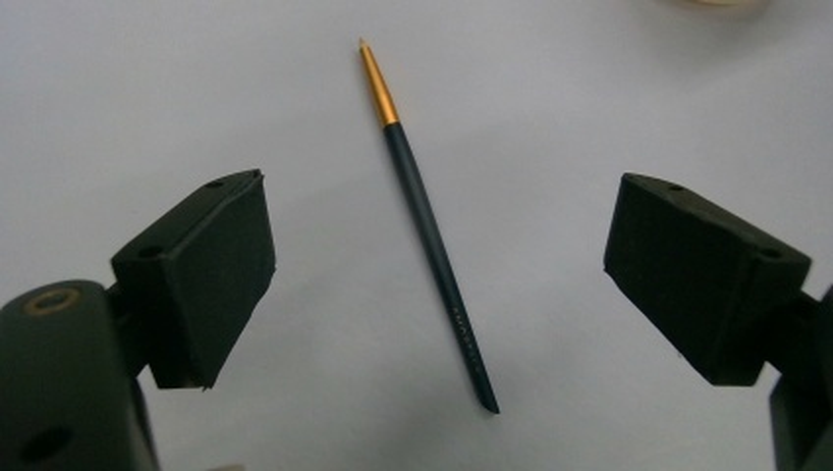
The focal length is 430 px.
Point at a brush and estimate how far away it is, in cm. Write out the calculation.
Location: (429, 224)
Opposite edges: (361, 39), (490, 410)
Size in the image = √((490 - 361)² + (410 - 39)²) = 393 px
Physical size ≈ 14.9 cm
Depth = focal length × physical size / size in the image = 430 × 14.9 / 393 = 16.3 cm
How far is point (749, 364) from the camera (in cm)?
7.3
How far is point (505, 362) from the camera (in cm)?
15.2
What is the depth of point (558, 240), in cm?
16.6
